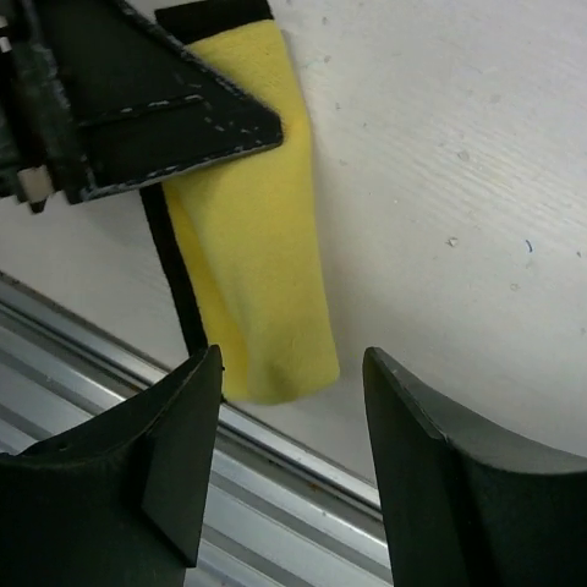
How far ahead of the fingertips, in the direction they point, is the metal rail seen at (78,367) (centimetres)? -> 4.9 cm.
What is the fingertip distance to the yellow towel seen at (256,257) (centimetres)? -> About 5.3 cm straight-line.
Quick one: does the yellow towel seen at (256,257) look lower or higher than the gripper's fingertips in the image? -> The yellow towel seen at (256,257) is higher in the image.
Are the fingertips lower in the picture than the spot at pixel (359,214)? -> Yes.
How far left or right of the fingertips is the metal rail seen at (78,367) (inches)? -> That's 4.3 in to the left.
